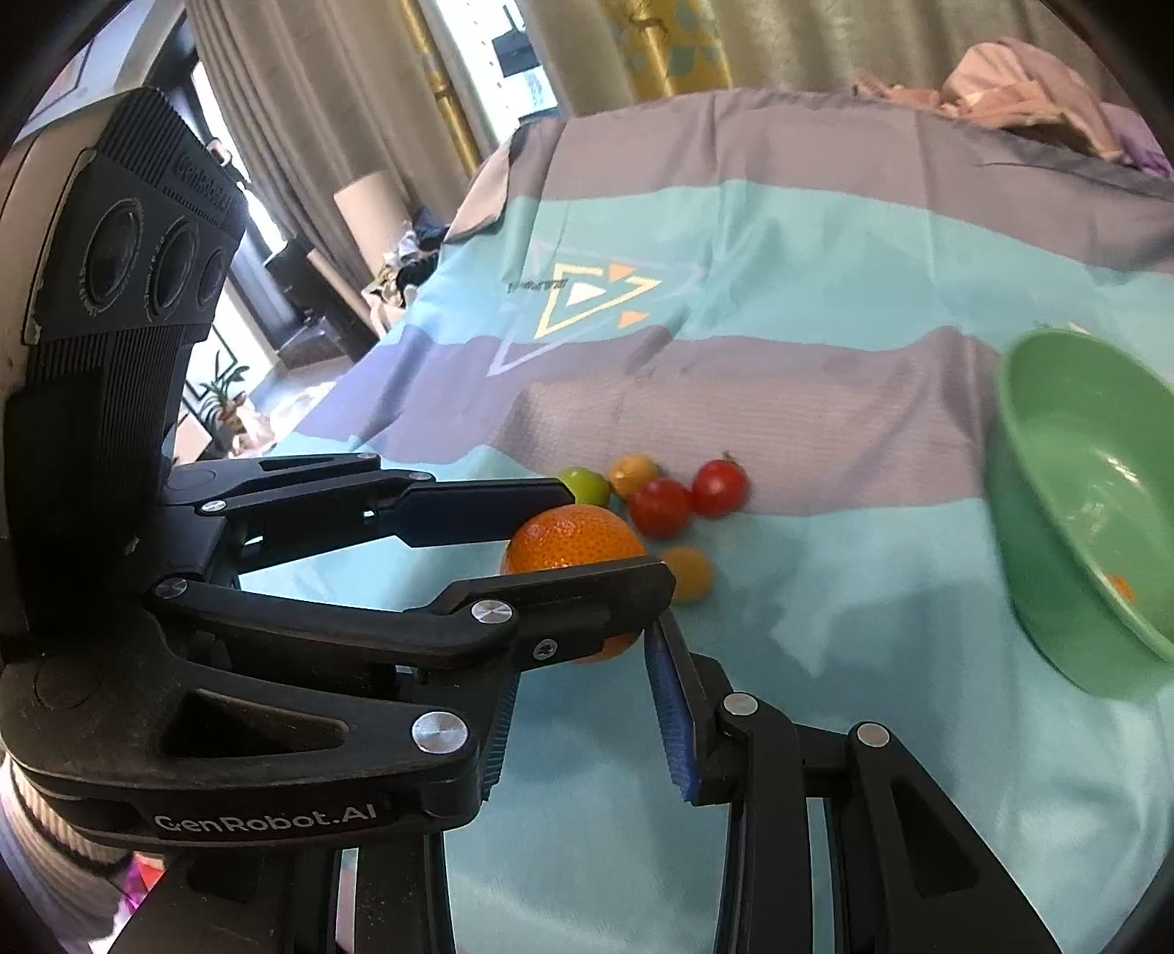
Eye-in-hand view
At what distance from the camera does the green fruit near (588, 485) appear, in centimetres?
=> 22.7
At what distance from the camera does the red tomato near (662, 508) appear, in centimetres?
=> 21.4
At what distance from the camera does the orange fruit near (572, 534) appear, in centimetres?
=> 11.1
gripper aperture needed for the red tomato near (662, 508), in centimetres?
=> 3.1
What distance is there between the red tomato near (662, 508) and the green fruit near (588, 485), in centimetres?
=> 3.9
